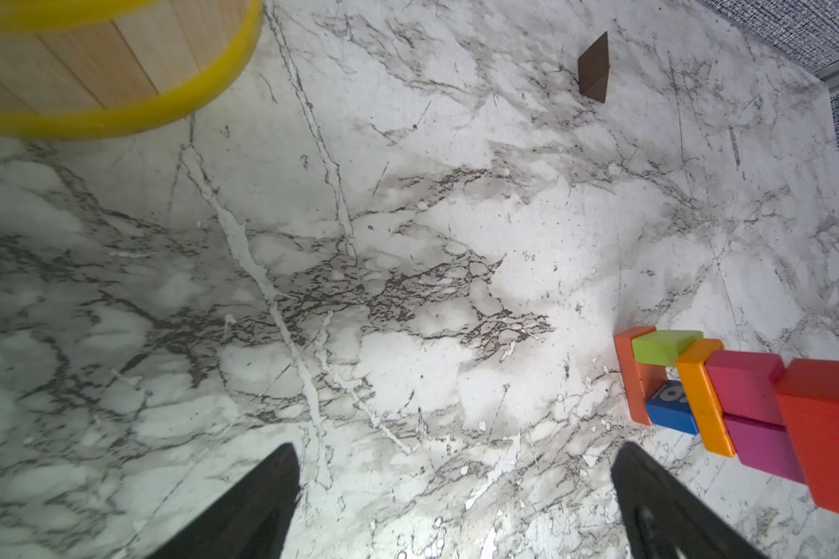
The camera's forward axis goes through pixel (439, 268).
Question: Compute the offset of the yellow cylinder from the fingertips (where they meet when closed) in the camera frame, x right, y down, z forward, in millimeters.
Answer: (-114, -118, 11)

